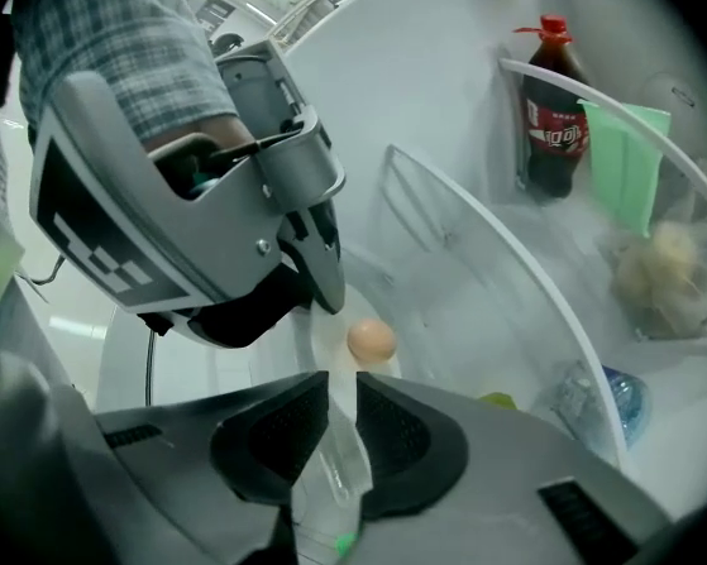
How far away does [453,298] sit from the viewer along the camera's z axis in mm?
372

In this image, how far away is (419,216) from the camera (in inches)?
12.28

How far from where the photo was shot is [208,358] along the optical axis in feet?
0.633

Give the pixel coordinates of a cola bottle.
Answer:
(552, 90)

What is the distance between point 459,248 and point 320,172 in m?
0.387

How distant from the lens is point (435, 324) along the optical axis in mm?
380

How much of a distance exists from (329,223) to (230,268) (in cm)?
8.2

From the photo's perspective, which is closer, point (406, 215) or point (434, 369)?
point (406, 215)

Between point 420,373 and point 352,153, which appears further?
point 420,373

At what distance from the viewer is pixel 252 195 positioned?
0.225 ft

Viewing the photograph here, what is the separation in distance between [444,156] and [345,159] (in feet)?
0.484

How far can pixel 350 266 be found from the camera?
1.158 ft

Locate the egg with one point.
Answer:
(372, 339)

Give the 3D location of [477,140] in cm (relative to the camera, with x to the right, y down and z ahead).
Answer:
(18.7, -21.0, 22.2)

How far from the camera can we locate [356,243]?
1.041ft

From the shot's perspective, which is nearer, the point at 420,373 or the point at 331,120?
the point at 331,120

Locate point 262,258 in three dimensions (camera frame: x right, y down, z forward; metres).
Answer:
(-0.039, -0.011, 0.077)

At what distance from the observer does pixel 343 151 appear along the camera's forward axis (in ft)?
0.621

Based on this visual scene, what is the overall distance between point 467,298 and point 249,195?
399mm
